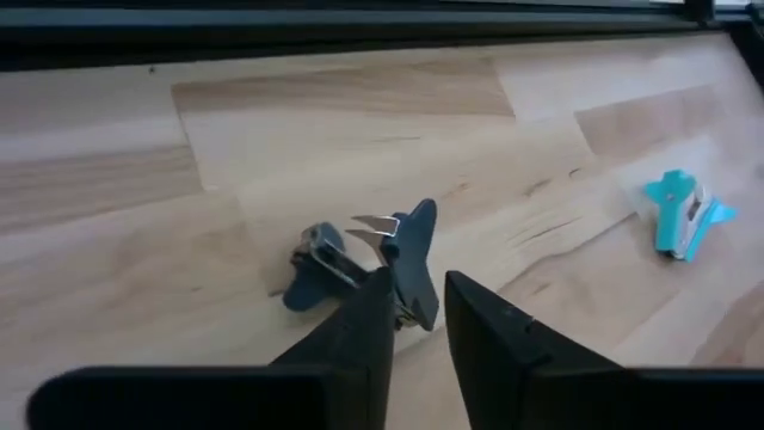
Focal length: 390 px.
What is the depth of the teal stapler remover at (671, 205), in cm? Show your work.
Real size: about 4.6 cm
Opposite edges: (650, 184), (704, 238)
Size in pixels = sqrt((704 - 650)^2 + (238 - 184)^2) = 76 px
Depth = focal length * real size / size in pixels = 390 * 4.6 / 76 = 23.6 cm
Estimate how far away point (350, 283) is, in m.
0.15
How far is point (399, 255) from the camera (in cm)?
11.3
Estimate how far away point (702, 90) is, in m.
0.34
